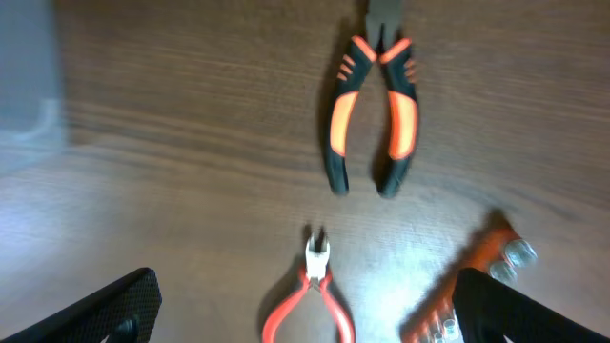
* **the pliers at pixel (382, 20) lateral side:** right
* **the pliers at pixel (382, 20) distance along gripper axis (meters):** 0.11
